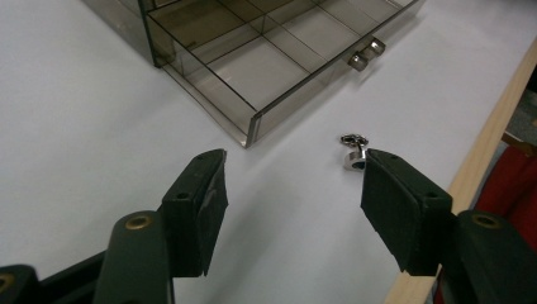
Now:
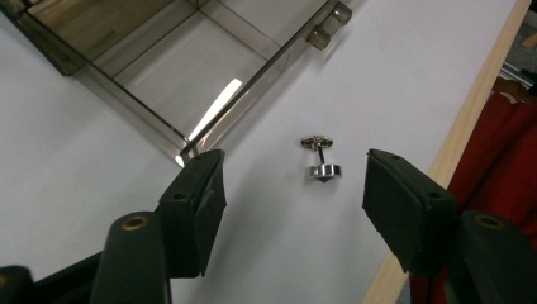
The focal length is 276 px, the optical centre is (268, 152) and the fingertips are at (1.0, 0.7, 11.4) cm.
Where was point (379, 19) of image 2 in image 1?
[406, 59]
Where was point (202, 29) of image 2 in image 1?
[262, 49]
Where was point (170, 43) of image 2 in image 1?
[238, 55]
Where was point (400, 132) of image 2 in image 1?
[426, 144]
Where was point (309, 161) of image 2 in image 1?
[348, 154]
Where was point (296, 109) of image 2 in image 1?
[337, 114]
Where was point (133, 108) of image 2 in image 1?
[208, 95]
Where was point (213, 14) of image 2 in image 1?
[274, 39]
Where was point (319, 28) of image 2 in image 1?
[359, 54]
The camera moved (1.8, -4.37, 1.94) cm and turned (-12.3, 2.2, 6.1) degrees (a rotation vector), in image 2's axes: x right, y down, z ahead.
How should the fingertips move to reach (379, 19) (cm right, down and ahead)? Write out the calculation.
Same point in image 1: (406, 59)
Lens distortion: small
Without the rotation = (406, 59) rotated by (12.3, -2.2, -6.1) degrees = (392, -26)
Disparity in y = -26 - 19 = -45 px
Pixels from centre = -26 - 152 = -178 px
Depth = (focal length * move down - pixels from centre * move ahead) / disparity = (276 * (-4.37) - (-178) * 1.94) / (-45) = (-1206.12 - (-345.32)) / (-45) = -860.8 / (-45) = 19.1 cm
Right of the camera = (x - centre x) * depth / focal length = (379 - 268) * 19.1 / 276 = 7.7 cm
Down from the camera = (y - centre y) * depth / focal length = (19 - 152) * 19.1 / 276 = -9.2 cm
Offset = (right, down, depth) - fingertips = (7.7, -9.2, 19.1) - (1.0, 0.7, 11.4) = (6.7, -9.9, 7.7) cm
Between the fingers? no
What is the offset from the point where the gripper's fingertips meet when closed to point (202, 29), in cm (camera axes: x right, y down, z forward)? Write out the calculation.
Same point in image 1: (262, 49)
Lens distortion: small
Without the rotation = (262, 49) rotated by (12.3, -2.2, -6.1) degrees = (234, -24)
Disparity in y = -24 - 29 = -53 px
Pixels from centre = -24 - 152 = -176 px
Depth = (focal length * move down - pixels from centre * move ahead) / disparity = (276 * (-4.37) - (-176) * 1.94) / (-53) = (-1206.12 - (-341.44)) / (-53) = -864.68 / (-53) = 16.3 cm
Right of the camera = (x - centre x) * depth / focal length = (202 - 268) * 16.3 / 276 = -3.9 cm
Down from the camera = (y - centre y) * depth / focal length = (29 - 152) * 16.3 / 276 = -7.3 cm
Offset = (right, down, depth) - fingertips = (-3.9, -7.3, 16.3) - (1.0, 0.7, 11.4) = (-4.9, -8.0, 4.9) cm
Between the fingers? no
